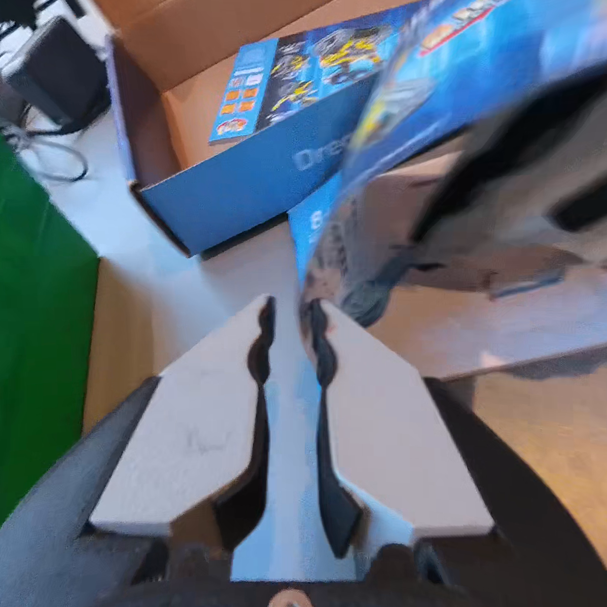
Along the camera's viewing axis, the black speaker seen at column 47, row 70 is 366 millimeters out.
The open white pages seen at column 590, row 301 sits 173 millimeters from the camera.
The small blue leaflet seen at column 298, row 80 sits 324 millimeters from the camera.
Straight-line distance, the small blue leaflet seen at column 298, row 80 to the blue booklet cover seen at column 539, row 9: 259 millimeters.
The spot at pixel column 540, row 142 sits 142 millimeters from the camera.
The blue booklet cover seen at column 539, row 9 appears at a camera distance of 94 millimeters.
